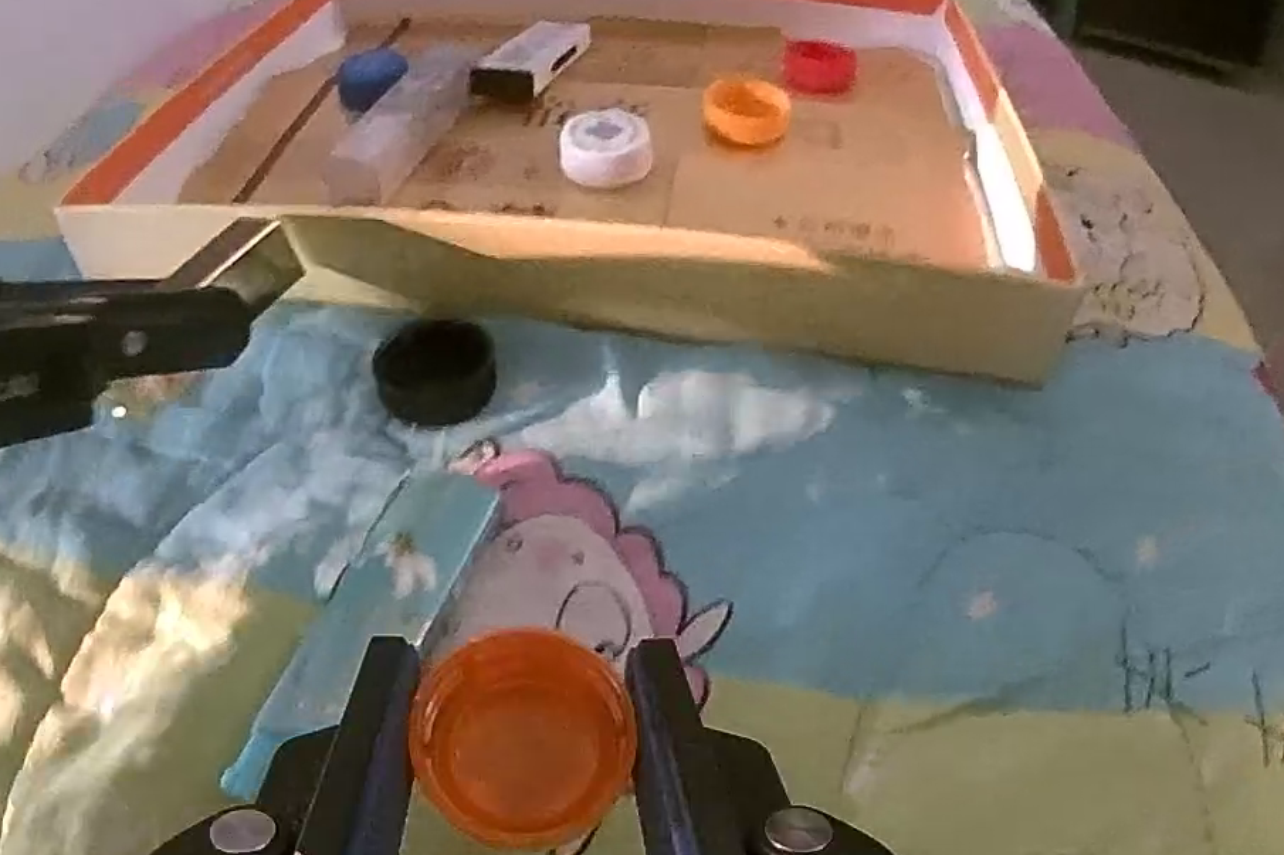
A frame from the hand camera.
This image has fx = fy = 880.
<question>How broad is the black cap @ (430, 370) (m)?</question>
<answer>0.03 metres.</answer>
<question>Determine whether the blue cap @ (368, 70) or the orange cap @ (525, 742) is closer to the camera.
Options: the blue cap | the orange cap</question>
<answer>the orange cap</answer>
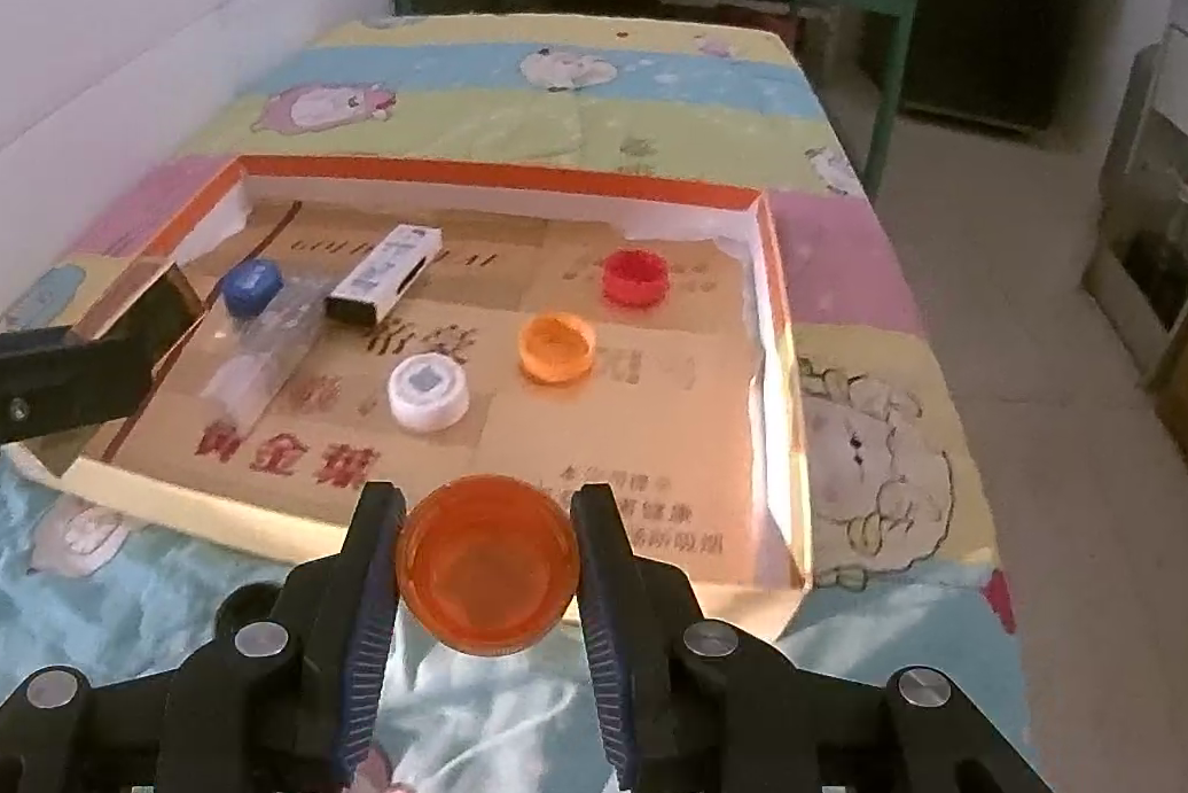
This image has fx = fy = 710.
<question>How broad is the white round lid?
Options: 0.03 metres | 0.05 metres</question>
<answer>0.03 metres</answer>
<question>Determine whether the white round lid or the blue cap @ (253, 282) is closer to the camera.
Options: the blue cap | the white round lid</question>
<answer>the white round lid</answer>
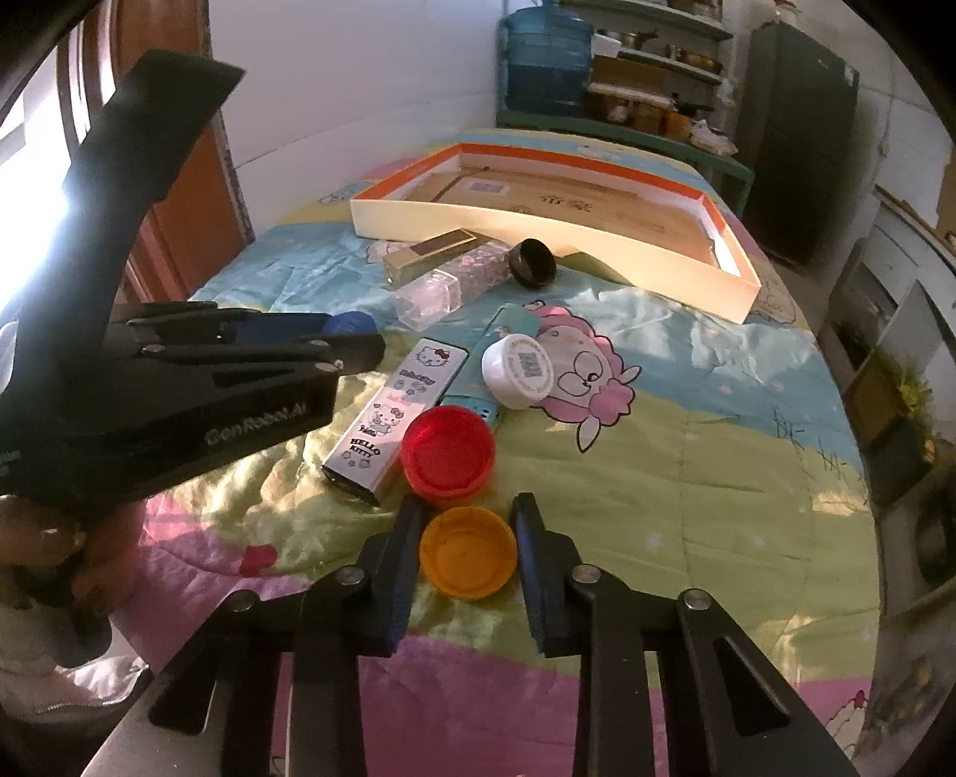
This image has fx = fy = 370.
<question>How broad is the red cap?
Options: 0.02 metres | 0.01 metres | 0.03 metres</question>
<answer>0.03 metres</answer>
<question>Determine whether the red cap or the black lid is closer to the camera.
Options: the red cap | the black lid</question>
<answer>the red cap</answer>
